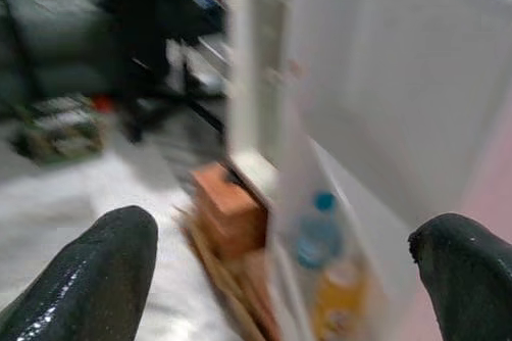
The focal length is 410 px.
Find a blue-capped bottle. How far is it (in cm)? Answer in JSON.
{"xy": [319, 234], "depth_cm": 56.1}
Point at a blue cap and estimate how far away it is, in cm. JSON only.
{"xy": [324, 205], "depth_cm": 53.9}
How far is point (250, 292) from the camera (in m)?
0.877
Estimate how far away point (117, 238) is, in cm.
8.0
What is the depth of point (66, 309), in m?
0.062
